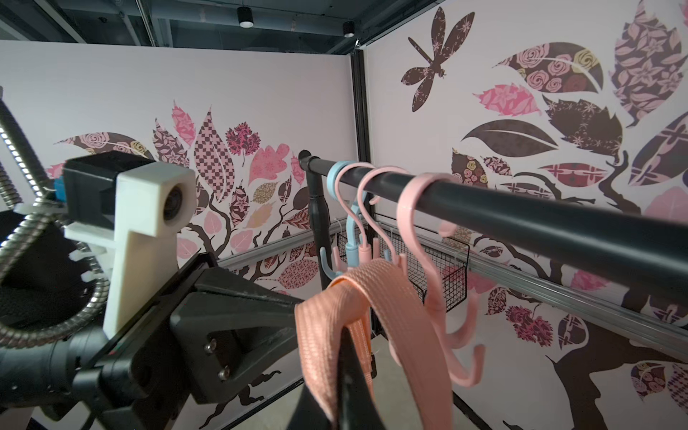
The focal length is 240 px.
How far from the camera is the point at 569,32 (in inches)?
14.39

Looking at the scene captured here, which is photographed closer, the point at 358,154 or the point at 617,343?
the point at 617,343

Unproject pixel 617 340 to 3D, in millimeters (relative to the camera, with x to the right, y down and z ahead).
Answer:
(480, 213, 410)

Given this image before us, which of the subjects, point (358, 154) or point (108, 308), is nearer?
point (108, 308)

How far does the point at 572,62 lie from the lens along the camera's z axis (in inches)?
14.56

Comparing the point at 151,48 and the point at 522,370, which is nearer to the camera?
the point at 151,48

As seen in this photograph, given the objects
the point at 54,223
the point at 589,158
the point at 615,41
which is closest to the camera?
the point at 54,223

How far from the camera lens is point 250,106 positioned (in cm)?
63.7

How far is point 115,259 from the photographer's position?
0.410 feet

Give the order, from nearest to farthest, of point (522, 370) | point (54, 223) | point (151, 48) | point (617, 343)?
point (54, 223)
point (617, 343)
point (151, 48)
point (522, 370)

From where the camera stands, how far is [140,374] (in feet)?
0.380

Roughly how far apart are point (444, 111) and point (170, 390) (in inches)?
24.97

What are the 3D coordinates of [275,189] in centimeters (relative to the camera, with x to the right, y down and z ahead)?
(-17.7, -4.8, 70.6)

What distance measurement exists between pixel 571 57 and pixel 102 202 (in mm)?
581

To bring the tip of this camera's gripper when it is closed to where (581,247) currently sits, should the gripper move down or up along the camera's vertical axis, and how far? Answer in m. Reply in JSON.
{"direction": "up", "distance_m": 0.037}

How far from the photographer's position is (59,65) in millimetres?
456

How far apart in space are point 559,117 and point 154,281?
1.883ft

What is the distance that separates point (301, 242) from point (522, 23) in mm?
665

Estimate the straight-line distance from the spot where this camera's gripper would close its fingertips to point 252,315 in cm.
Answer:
6.8

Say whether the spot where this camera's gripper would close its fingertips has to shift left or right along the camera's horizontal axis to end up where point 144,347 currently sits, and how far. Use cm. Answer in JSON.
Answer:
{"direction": "left", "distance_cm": 9.4}

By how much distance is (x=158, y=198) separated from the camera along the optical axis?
119 mm

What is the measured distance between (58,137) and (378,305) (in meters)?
0.693

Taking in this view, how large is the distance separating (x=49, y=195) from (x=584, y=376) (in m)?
0.778

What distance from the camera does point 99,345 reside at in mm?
144

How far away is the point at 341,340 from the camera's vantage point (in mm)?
86

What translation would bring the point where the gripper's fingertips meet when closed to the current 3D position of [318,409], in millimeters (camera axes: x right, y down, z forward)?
(-5, -3, -34)

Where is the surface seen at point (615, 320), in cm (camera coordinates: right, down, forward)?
(43.7, 16.6, 37.7)
